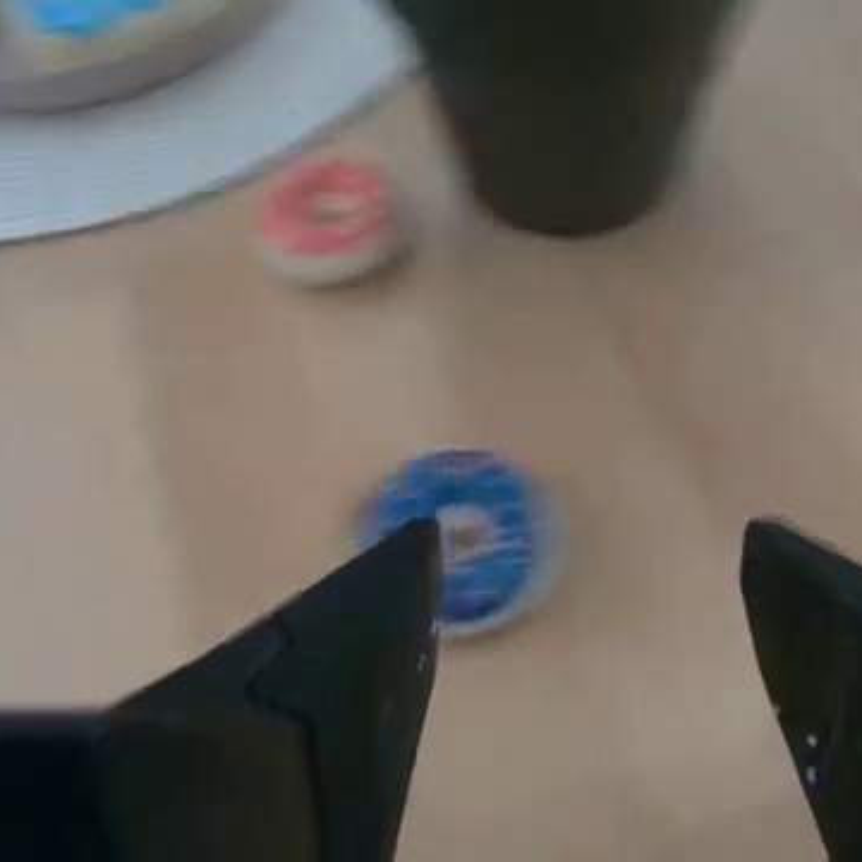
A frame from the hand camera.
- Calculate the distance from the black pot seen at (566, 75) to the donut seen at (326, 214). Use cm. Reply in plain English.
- Somewhere around 10.3 cm.
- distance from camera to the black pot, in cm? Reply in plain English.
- 20.8 cm.
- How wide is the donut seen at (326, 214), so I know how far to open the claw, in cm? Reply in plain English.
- I'd put it at 4.6 cm.
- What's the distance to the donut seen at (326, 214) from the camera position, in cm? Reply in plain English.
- Around 26.9 cm.
